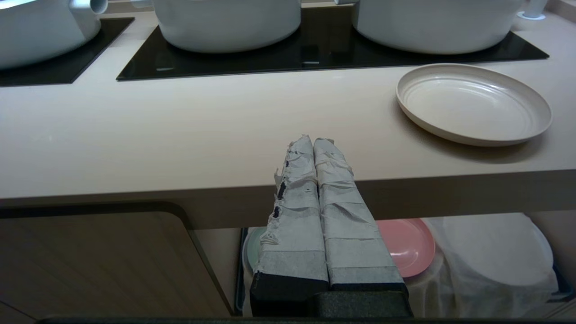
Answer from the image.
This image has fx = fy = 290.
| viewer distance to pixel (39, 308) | 53 cm |
